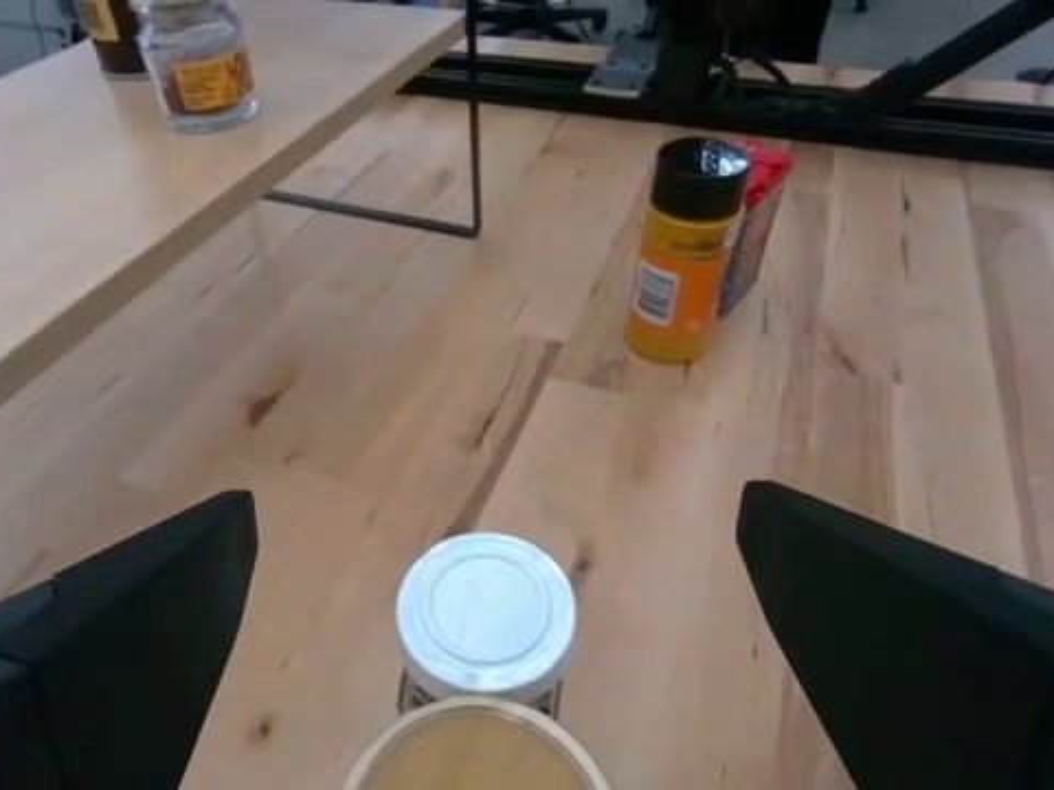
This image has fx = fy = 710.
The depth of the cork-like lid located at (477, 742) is 0.151 m.
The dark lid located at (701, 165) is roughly 0.042 m across.
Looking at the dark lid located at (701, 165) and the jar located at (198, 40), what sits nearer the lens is the jar.
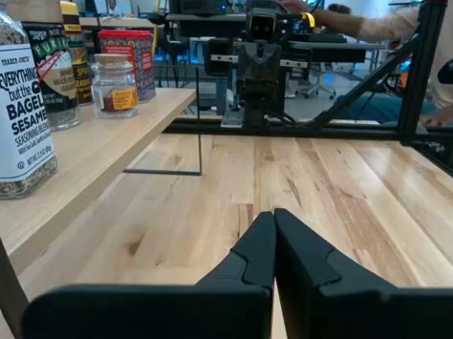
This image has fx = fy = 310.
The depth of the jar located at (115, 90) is 0.304 m.
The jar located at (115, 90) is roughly 0.039 m across.
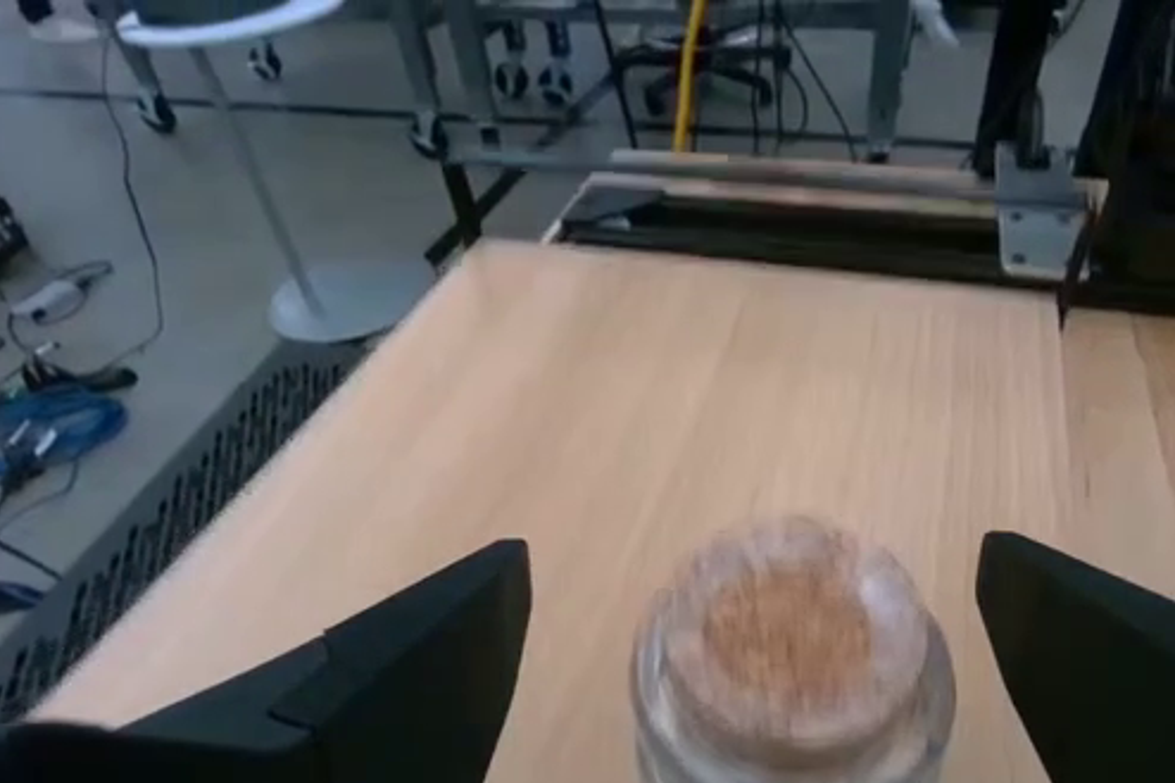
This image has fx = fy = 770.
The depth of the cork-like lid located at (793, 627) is 0.085 m.
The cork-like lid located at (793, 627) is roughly 0.029 m across.
